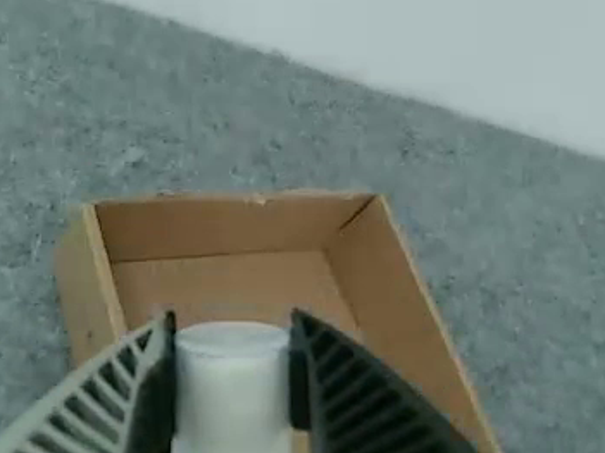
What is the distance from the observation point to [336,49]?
608 millimetres

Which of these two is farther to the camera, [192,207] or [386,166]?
[386,166]

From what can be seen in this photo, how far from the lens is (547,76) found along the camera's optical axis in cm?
63.5

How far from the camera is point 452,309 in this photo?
53.3 centimetres

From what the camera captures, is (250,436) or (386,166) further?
(386,166)

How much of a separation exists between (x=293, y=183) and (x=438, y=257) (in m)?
0.12

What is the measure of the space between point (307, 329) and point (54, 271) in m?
0.30

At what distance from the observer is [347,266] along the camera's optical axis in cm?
49.2

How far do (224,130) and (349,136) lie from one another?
4.11 inches

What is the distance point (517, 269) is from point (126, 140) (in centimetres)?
29.9

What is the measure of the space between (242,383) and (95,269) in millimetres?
240

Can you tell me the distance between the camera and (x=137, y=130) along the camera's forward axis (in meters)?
0.51

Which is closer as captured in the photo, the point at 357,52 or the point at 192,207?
the point at 192,207

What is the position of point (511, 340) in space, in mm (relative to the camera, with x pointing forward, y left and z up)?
(541, -145, -79)

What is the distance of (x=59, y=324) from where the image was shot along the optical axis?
388mm

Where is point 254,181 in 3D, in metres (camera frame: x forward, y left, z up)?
(0.529, 0.033, 0.030)

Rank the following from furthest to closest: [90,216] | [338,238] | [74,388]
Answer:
[338,238], [90,216], [74,388]

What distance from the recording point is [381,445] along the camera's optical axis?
100 millimetres

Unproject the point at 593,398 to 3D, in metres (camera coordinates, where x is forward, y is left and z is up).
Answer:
(0.546, -0.203, -0.120)

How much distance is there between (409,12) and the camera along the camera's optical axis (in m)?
0.58

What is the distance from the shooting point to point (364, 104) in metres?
0.62

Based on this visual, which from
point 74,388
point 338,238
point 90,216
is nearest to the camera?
point 74,388

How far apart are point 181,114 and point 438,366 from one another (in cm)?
24.3
